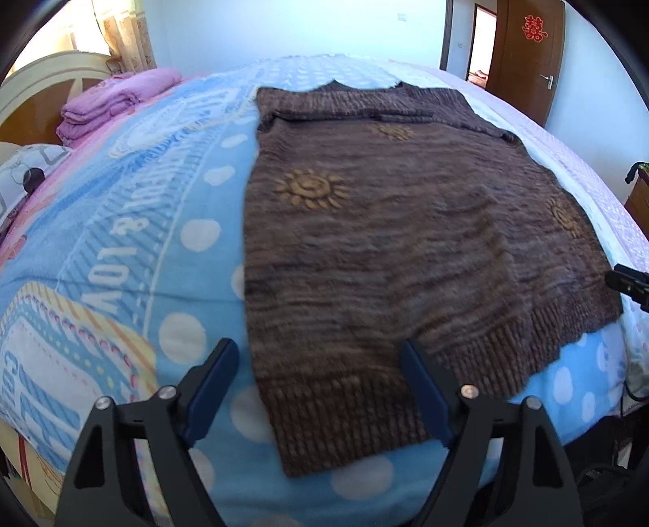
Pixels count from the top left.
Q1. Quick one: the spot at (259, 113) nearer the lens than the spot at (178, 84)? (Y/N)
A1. Y

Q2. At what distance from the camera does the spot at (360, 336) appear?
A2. 11.5 cm

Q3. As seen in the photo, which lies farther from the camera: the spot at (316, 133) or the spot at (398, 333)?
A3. The spot at (316, 133)

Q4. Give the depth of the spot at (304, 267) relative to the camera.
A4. 13.4 cm

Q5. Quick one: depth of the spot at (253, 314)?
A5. 12.0 cm

